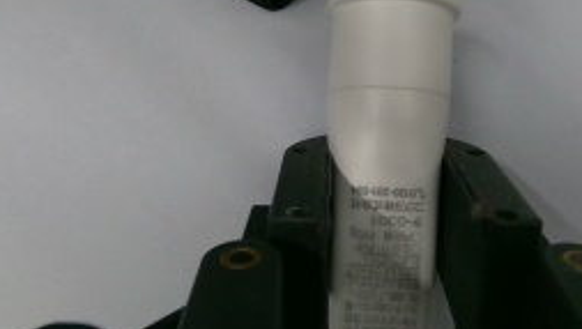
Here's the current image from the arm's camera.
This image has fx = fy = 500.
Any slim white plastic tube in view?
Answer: Yes
